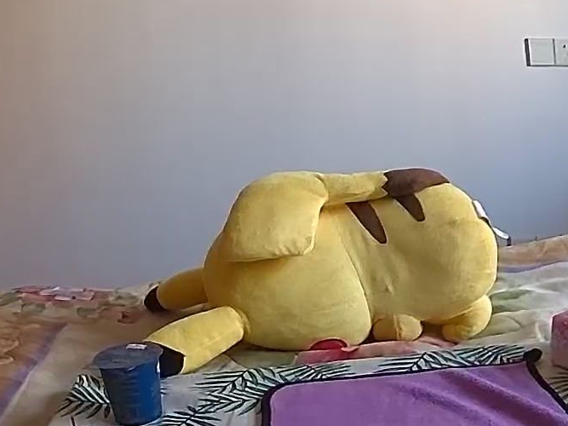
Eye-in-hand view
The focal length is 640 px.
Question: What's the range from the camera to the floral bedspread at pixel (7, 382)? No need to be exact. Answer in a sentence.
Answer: Its depth is about 681 mm.

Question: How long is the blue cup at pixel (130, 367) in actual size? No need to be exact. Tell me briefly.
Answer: Around 78 mm long.

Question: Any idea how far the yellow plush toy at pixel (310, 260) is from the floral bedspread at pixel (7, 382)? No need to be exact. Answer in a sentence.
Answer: My estimate is 392 mm.

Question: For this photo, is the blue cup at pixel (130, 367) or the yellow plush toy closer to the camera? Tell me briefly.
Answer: the blue cup

